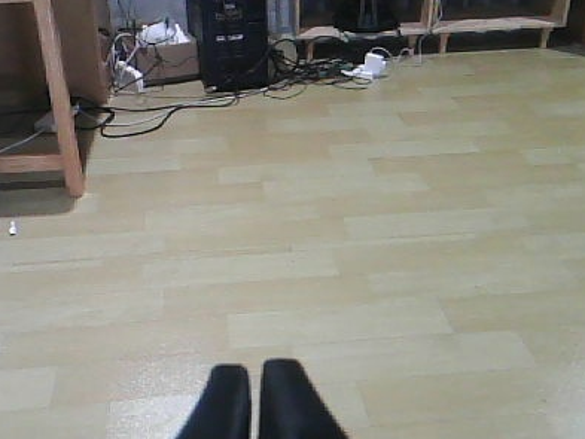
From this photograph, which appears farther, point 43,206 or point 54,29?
point 43,206

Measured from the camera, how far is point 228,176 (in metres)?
2.25

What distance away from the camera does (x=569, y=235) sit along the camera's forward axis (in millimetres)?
1920

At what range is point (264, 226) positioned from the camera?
1971 mm

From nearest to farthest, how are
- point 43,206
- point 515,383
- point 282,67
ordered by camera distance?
1. point 515,383
2. point 43,206
3. point 282,67

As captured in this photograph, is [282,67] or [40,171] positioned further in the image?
[282,67]

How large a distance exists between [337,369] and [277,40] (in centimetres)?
214.7

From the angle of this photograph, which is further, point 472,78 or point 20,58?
point 472,78

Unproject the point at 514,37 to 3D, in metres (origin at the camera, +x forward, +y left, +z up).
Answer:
(3.446, -1.011, 0.829)

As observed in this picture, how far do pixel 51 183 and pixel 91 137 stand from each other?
35.4cm

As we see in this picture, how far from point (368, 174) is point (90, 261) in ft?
2.90

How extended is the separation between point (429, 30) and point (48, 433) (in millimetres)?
2495

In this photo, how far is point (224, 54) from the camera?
283.3 centimetres

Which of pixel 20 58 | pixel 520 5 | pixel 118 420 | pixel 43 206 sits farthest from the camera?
pixel 520 5

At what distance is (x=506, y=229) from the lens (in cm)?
195.3

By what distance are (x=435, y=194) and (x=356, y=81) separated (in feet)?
3.34

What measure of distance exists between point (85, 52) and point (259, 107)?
0.67 m

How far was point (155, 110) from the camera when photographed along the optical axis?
9.004ft

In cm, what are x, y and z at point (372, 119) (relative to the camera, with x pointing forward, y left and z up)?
(264.5, -28.6, 35.4)

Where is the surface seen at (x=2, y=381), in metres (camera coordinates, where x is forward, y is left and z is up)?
(1.436, 0.576, -0.323)

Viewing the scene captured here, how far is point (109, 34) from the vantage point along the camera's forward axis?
2.90 metres

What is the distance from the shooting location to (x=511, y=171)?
2257 mm

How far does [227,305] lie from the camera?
5.440ft
